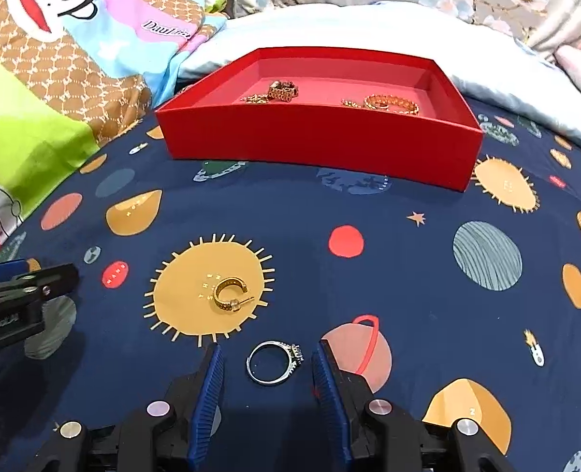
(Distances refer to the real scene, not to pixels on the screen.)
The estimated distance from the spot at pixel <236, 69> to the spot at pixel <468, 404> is thirty-nine centimetres.
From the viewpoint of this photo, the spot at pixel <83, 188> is twenty-four centimetres away.
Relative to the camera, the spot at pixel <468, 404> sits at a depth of ten centimetres.
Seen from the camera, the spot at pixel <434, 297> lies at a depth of fourteen centimetres.
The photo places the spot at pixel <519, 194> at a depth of nineteen centimetres.
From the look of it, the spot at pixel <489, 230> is seventeen centimetres from the camera.
